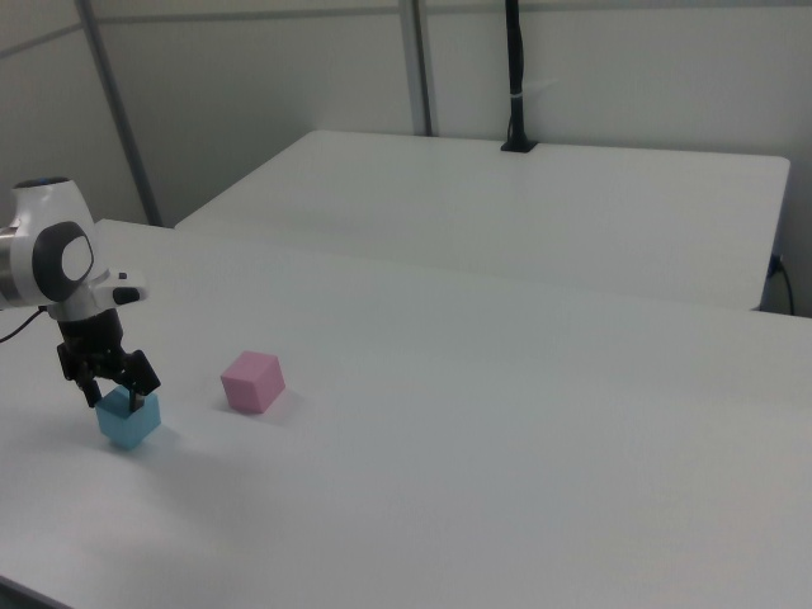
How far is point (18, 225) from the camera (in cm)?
89.6
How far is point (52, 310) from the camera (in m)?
1.002
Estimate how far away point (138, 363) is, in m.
1.049
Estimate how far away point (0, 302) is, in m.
0.894
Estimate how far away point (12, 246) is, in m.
0.873
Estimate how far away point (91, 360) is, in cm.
107.2
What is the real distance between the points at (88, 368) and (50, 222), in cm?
25.1
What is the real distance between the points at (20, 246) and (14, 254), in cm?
1.1
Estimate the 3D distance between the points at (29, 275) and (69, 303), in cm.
12.4
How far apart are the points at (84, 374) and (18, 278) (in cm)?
25.0
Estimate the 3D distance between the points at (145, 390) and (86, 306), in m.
0.141
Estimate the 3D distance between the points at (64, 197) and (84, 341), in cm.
19.8
